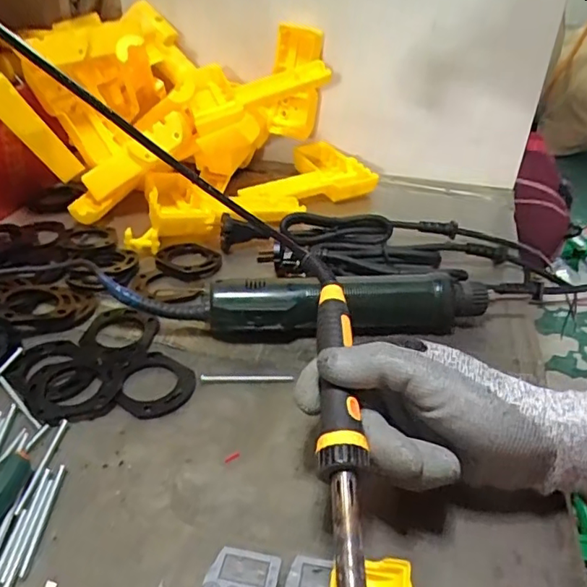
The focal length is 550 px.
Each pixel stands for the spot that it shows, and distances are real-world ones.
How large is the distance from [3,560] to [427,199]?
0.55 m

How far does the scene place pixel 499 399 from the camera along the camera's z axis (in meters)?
0.26

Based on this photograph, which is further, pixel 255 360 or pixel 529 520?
pixel 255 360

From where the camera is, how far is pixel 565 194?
52.84 inches

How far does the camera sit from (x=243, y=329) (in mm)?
402

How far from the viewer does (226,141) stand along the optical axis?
1.871 feet

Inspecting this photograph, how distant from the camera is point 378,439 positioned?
0.26 metres

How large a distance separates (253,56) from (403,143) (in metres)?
0.24

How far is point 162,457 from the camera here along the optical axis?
32.3 cm

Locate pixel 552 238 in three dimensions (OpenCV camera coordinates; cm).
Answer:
(57.9, -12.4, 123.4)

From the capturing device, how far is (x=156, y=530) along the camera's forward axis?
287 millimetres

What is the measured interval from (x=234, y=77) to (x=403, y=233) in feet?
1.00

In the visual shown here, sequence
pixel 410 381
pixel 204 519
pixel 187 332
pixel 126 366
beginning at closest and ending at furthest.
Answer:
1. pixel 410 381
2. pixel 204 519
3. pixel 126 366
4. pixel 187 332

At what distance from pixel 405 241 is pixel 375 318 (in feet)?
0.53

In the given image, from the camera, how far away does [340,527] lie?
23.4 centimetres

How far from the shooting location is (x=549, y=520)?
296 millimetres

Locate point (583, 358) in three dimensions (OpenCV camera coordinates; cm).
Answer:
(78.9, 17.6, 150.1)

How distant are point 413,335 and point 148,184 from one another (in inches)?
12.68

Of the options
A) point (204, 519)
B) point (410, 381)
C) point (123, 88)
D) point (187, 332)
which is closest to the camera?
point (410, 381)

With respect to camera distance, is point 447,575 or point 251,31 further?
point 251,31

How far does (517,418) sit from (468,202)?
42.7 centimetres

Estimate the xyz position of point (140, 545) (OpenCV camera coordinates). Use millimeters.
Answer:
(-77, 128, 280)
